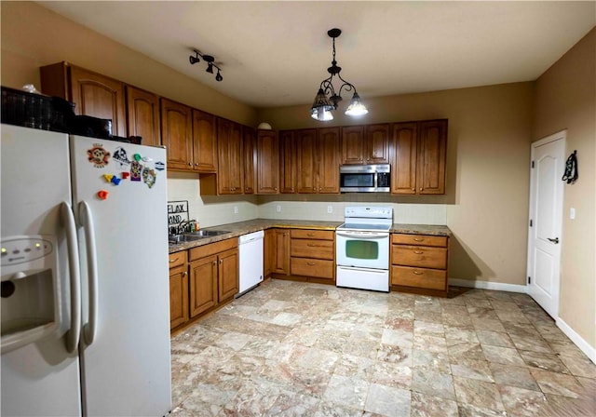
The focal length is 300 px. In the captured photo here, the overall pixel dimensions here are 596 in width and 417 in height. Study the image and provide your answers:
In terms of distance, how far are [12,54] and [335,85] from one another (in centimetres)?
322

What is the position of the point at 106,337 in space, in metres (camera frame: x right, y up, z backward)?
(-0.97, -0.65, -1.54)

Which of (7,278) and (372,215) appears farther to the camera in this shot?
(372,215)

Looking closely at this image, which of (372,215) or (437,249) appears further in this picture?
(372,215)

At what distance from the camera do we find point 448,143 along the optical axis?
14.1 feet

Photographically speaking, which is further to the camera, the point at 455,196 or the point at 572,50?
the point at 455,196

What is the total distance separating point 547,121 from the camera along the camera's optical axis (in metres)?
3.50

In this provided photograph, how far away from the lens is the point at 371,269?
4.17 meters

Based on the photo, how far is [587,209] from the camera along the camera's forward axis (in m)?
2.65

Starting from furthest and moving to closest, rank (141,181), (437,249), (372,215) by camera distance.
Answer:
1. (372,215)
2. (437,249)
3. (141,181)

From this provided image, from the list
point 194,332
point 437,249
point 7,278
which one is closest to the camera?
point 7,278

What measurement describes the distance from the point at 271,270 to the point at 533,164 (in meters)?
3.84

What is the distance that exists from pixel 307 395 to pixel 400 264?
7.87ft

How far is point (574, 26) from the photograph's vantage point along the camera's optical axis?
101 inches

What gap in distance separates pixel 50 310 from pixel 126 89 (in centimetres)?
198

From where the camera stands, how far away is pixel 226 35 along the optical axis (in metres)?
2.71

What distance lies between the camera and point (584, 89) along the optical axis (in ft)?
8.95

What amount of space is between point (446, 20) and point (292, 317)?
10.3 ft

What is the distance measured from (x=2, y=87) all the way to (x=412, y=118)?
4.39m

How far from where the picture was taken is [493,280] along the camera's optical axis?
13.9 ft

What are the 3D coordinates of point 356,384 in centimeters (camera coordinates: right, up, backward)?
(42, -128, -221)

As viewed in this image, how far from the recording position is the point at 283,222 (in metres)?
4.81

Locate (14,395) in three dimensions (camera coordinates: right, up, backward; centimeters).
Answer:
(-112, -74, -120)
